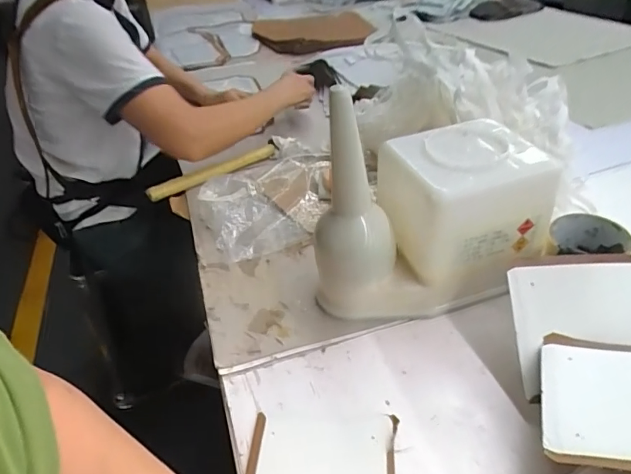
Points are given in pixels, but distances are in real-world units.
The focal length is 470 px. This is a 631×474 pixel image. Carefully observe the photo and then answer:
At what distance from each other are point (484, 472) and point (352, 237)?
23.8 centimetres

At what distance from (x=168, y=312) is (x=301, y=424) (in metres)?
0.75

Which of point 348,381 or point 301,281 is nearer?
point 348,381

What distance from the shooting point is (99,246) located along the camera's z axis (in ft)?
3.34

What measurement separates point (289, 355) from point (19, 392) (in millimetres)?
314

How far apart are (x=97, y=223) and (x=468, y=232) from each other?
0.80m

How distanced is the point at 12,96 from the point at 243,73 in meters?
0.53

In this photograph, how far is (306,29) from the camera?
1178 mm

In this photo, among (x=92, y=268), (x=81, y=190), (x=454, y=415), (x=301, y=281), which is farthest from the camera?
(x=92, y=268)

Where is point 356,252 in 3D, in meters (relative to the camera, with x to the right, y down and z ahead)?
(0.043, 0.016, 0.483)

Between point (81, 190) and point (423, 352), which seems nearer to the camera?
point (423, 352)

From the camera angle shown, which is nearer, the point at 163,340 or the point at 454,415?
the point at 454,415

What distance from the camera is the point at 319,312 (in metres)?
0.54

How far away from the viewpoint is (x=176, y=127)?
2.339ft

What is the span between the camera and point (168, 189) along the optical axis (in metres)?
0.74

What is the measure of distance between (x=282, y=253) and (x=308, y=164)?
0.22 m

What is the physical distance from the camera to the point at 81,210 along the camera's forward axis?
961mm

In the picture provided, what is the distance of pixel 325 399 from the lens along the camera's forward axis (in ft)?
1.47

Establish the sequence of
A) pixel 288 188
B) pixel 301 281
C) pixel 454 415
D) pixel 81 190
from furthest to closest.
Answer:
pixel 81 190
pixel 288 188
pixel 301 281
pixel 454 415

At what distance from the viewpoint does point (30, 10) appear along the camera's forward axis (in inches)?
29.08

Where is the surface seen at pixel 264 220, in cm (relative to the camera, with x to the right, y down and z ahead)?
(-7.1, -2.2, 64.4)

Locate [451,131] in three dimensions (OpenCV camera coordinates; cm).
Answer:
(14.7, -11.5, 50.7)

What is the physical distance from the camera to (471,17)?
1426 millimetres
